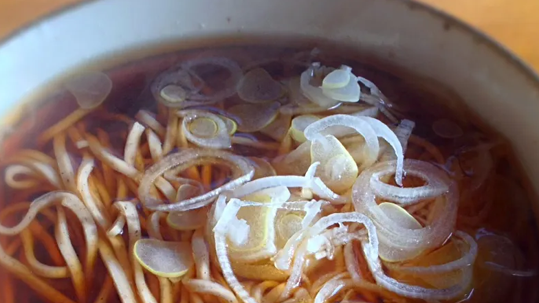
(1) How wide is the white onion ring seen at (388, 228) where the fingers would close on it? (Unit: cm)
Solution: 2
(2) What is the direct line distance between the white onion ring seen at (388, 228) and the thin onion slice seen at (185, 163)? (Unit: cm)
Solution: 5
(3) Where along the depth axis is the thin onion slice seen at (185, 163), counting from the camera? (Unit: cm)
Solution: 22
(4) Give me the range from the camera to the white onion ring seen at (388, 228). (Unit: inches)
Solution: 8
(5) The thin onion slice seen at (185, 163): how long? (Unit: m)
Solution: 0.03
